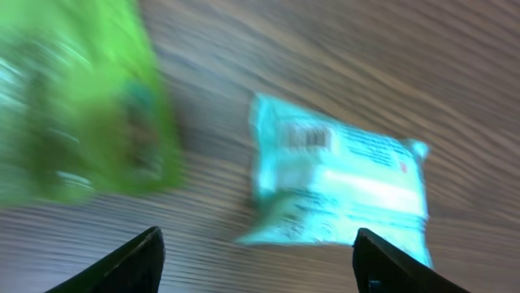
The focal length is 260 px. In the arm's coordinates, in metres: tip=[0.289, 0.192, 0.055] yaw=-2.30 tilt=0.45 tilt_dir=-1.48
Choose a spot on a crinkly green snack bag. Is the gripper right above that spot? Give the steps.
Crinkly green snack bag: pixel (338, 184)
Where the gripper would land: (223, 192)
Gap right in the picture ≈ 0.059 m
Gap up in the picture ≈ 0.008 m
Picture right, in the arm's axes = (cos(yaw), sin(yaw)) = (cos(-2.30), sin(-2.30)) = (-0.666, -0.746)
Picture up, in the arm's axes = (-sin(yaw), cos(yaw)) = (0.746, -0.666)
Move = gap right × picture right + gap up × picture up = 0.059 × (-0.666, -0.746) + 0.008 × (0.746, -0.666) = (-0.033, -0.049) m
Goal = tip + move = (0.289, 0.192) + (-0.033, -0.049) = (0.256, 0.143) m
Distance to move = √((-0.033)² + (-0.049)²) = 0.059 m
Lined up (within 0.02 m)? 0.059 ≥ 0.02, so no
